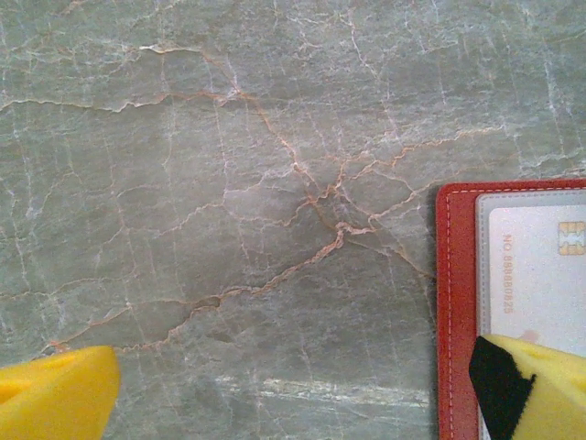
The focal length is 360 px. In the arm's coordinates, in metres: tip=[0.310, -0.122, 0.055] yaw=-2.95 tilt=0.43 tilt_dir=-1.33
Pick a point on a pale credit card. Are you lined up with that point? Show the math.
Pale credit card: pixel (535, 266)
Where the gripper would land: (296, 308)
Offset right in the image ≈ 0.088 m
Offset up in the image ≈ 0.017 m
Image right, in the arm's axes = (cos(yaw), sin(yaw)) = (cos(-2.95), sin(-2.95)) = (-0.982, -0.190)
Image up, in the arm's axes = (-sin(yaw), cos(yaw)) = (0.190, -0.982)
Move = offset right × image right + offset up × image up = 0.088 × (-0.982, -0.190) + 0.017 × (0.190, -0.982) = (-0.083, -0.033) m
Goal = tip + move = (0.310, -0.122) + (-0.083, -0.033) = (0.227, -0.155) m
Length of the move = √((-0.083)² + (-0.033)²) = 0.089 m
Lined up (within 0.02 m)? 0.089 ≥ 0.02, so no
